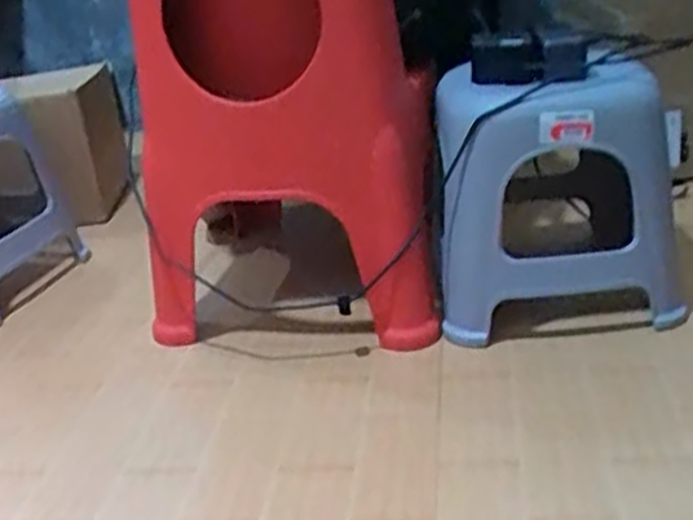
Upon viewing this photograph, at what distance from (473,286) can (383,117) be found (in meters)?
0.24

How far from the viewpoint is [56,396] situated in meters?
1.05

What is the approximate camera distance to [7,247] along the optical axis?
124.9 centimetres

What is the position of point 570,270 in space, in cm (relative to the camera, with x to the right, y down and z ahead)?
(25.6, 1.3, 95.6)

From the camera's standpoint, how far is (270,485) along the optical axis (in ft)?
2.77

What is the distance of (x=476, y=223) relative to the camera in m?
1.02

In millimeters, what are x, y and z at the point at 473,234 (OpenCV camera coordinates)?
(156, -31, 1028)

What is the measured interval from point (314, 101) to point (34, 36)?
128.8cm

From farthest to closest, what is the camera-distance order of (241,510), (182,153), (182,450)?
(182,153) > (182,450) > (241,510)

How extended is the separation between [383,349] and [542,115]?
13.29 inches

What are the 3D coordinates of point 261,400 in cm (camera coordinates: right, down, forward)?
(-9.8, 16.3, 98.7)

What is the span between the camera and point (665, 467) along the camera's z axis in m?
0.78

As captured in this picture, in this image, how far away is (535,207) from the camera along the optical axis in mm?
1317

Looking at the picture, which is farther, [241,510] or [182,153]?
[182,153]

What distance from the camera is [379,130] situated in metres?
1.04

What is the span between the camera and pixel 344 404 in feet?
3.13

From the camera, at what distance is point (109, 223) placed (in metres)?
1.55

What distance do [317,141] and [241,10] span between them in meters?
0.17

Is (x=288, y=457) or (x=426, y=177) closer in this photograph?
(x=288, y=457)

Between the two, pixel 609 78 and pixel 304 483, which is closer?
pixel 304 483

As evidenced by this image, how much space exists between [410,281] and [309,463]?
0.909ft

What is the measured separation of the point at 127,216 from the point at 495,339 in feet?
2.64

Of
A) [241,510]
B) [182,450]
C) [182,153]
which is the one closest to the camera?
[241,510]
